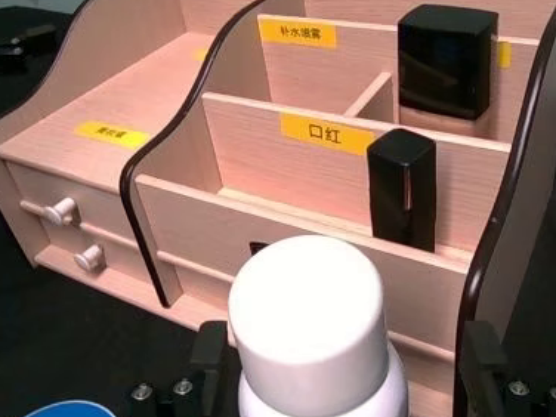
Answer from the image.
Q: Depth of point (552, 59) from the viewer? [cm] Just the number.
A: 23.2
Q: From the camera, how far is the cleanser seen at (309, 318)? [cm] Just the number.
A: 12.6
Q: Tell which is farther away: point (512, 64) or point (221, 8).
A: point (221, 8)
